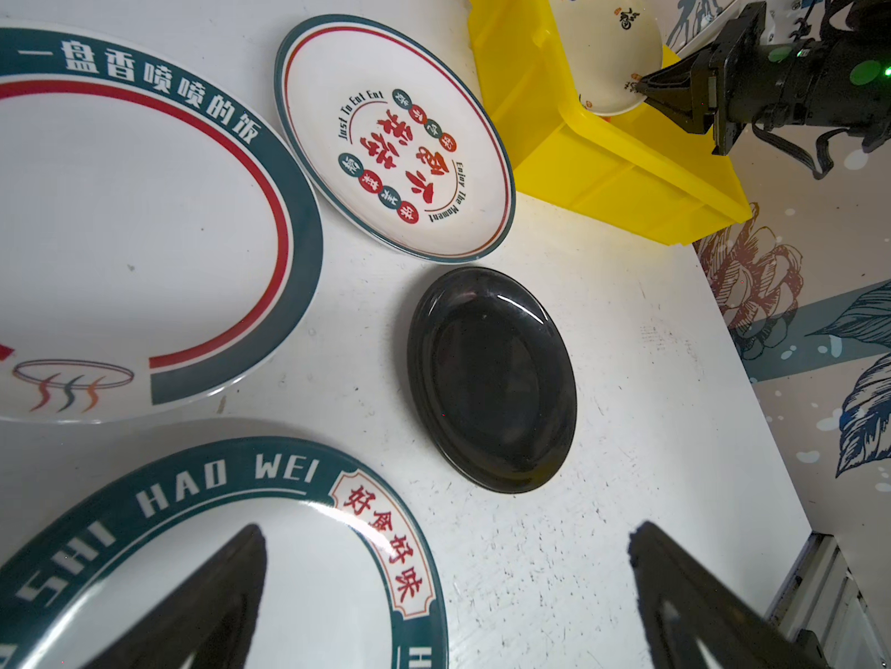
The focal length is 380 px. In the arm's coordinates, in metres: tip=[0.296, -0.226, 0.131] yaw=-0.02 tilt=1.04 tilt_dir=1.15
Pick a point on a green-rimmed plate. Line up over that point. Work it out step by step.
Green-rimmed plate: at (320, 578)
Where the gripper would land: (311, 534)
Offset right in the image ~ 0.006 m
Offset up in the image ~ -0.017 m
Image right, in the arm's axes = (cos(yaw), sin(yaw)) = (cos(-0.02), sin(-0.02)) = (1.000, -0.020)
Image up, in the arm's axes = (-sin(yaw), cos(yaw)) = (0.020, 1.000)
Move = offset right * image right + offset up * image up = 0.006 * (1.000, -0.020) + (-0.017) * (0.020, 1.000) = (0.006, -0.017) m
Target = tip + move = (0.296, -0.226) + (0.006, -0.017) = (0.302, -0.243) m
Distance to move = sqrt(0.006**2 + (-0.017)**2) = 0.018 m
Lined up before moving (within 0.02 m)? 0.018 < 0.02, so yes
